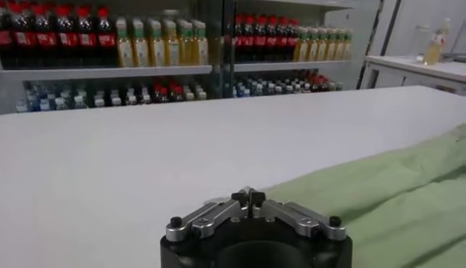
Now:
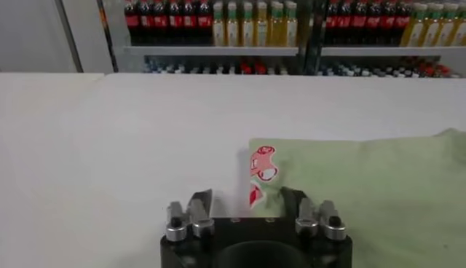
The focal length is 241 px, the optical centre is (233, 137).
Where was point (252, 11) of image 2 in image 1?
[161, 30]
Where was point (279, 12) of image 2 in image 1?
[189, 31]
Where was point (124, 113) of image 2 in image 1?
[52, 175]
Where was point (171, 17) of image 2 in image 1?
[62, 34]
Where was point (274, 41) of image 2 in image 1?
[187, 59]
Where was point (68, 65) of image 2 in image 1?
out of view
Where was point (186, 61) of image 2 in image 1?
[86, 84]
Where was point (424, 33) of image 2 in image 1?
[309, 50]
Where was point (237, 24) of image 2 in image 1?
[145, 43]
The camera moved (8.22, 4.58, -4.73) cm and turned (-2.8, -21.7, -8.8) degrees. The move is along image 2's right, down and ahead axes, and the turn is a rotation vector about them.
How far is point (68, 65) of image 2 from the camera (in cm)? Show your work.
Match in image 1: out of view, so can't triangulate
Estimated depth ~ 190.2 cm
